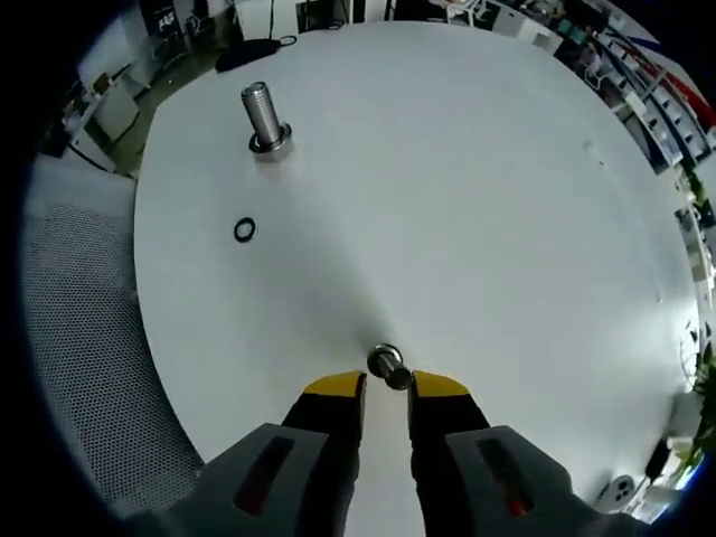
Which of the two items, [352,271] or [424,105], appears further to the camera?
[424,105]

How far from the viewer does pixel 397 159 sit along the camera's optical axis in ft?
0.557

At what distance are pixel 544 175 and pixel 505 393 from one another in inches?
8.18

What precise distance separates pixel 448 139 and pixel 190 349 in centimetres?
26.7

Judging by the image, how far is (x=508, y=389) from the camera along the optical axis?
0.130 m

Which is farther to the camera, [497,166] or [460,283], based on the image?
[497,166]

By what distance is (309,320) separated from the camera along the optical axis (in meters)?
0.135

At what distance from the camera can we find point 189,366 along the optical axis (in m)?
0.119

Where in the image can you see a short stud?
[387,365]

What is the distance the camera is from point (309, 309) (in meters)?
0.137

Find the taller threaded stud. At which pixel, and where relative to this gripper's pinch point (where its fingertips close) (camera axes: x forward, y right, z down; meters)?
[261,116], offset (-0.004, -0.090, -0.160)

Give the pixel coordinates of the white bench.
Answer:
(470,201)

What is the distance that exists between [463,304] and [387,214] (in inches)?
3.07

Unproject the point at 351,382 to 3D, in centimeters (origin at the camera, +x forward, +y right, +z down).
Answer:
(9.4, -1.0, 4.9)

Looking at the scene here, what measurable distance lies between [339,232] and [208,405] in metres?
0.156

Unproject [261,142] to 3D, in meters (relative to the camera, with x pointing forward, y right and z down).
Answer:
(0.148, -0.089, -0.098)

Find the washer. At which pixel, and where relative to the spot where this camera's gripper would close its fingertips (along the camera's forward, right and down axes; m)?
[244, 231], offset (0.019, -0.104, -0.082)

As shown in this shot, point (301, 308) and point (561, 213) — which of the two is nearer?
point (301, 308)

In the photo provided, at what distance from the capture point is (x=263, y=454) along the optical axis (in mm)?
43

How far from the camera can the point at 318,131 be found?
174 mm

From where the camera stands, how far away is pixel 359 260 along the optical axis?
0.481 ft
